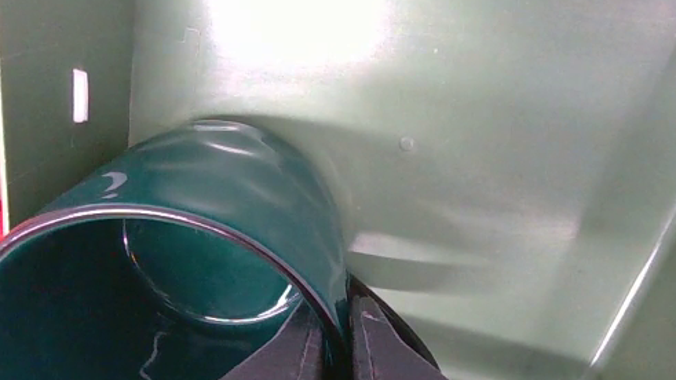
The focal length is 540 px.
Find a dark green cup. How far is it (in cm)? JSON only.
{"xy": [159, 274], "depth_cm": 19.3}
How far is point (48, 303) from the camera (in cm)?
14.7
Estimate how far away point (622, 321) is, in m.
0.197
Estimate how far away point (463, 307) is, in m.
0.204
